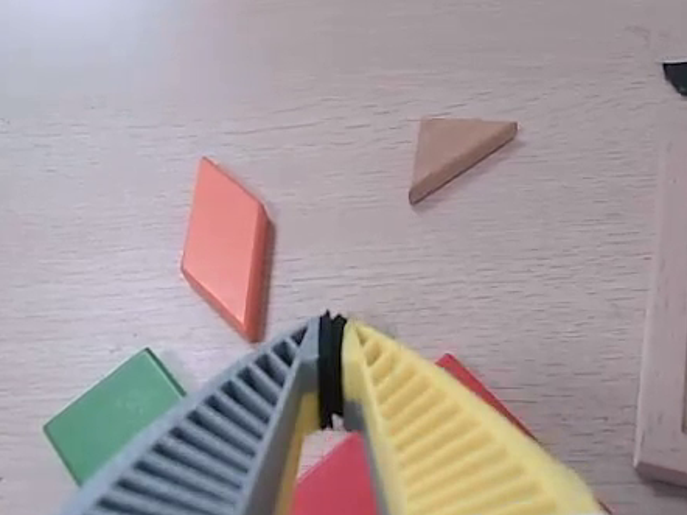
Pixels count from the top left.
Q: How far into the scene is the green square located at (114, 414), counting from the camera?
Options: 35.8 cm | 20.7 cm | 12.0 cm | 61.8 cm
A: 20.7 cm
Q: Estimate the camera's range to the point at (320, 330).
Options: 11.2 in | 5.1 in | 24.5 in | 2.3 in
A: 5.1 in
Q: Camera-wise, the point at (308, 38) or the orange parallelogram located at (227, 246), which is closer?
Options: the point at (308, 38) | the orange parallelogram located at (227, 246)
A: the orange parallelogram located at (227, 246)
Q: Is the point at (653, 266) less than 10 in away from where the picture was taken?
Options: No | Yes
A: Yes
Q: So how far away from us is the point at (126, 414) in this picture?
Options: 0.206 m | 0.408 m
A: 0.206 m
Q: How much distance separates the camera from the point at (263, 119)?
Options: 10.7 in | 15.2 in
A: 10.7 in
